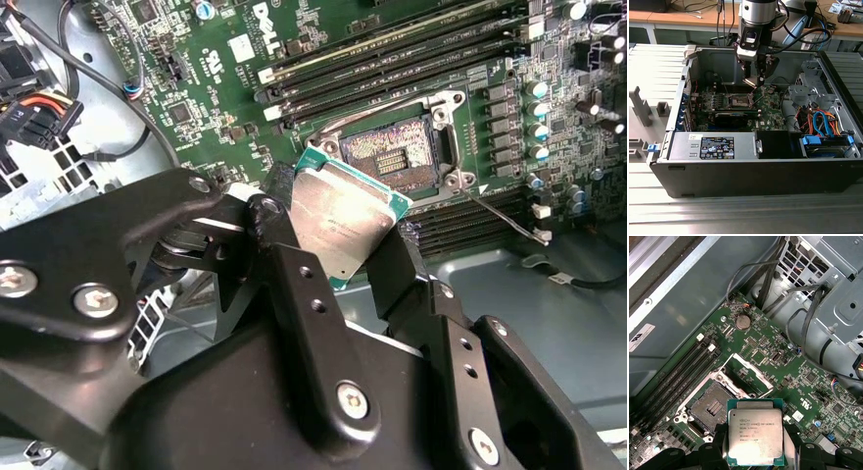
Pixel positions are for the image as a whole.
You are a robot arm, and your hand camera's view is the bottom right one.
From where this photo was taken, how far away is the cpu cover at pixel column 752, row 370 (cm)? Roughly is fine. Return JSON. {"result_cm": 27}
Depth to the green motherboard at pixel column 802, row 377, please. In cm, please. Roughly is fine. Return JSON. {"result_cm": 27}
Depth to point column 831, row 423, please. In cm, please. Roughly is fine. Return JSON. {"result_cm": 27}
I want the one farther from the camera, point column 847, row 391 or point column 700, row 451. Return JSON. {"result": "point column 847, row 391"}
